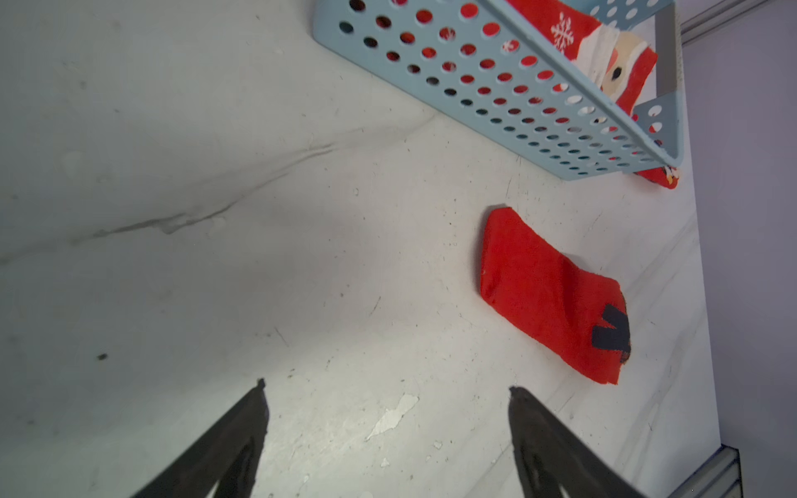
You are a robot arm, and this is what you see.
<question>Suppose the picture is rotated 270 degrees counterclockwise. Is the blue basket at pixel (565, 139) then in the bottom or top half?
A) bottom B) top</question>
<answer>A) bottom</answer>
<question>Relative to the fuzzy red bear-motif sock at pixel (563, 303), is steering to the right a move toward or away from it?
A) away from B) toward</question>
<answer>B) toward</answer>
